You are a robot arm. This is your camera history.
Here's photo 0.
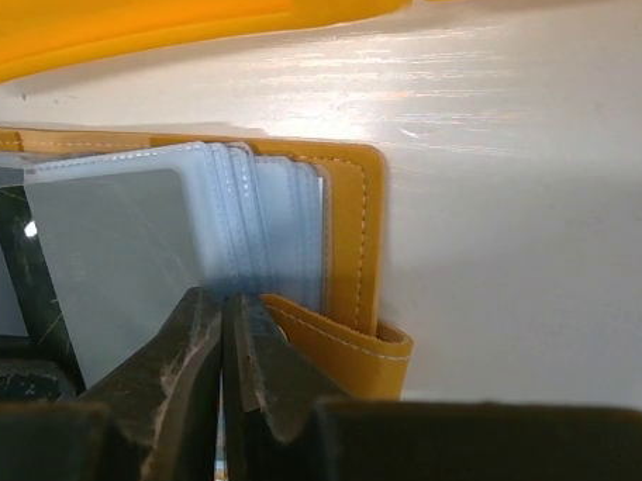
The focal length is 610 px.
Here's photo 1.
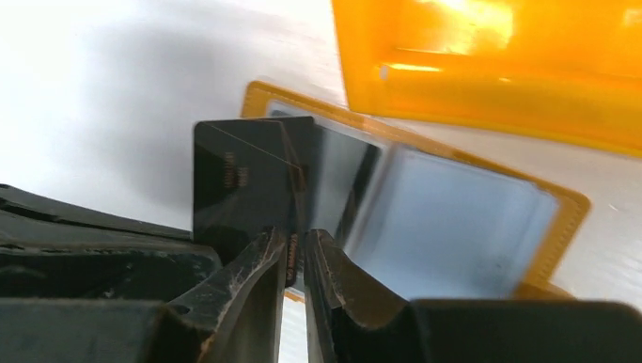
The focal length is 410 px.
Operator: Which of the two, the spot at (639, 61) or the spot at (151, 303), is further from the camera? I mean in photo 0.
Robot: Of the pair the spot at (639, 61) and the spot at (151, 303), the one farther out is the spot at (151, 303).
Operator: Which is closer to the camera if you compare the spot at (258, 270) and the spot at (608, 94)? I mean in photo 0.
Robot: Between the spot at (258, 270) and the spot at (608, 94), the one that comes first in depth is the spot at (608, 94).
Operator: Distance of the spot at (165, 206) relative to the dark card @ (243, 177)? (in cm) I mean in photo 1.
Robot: The estimated distance from the spot at (165, 206) to the dark card @ (243, 177) is 10 centimeters.
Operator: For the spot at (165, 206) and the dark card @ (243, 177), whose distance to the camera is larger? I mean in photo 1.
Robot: Comparing how far the spot at (165, 206) and the dark card @ (243, 177) are from the camera, the farther is the spot at (165, 206).
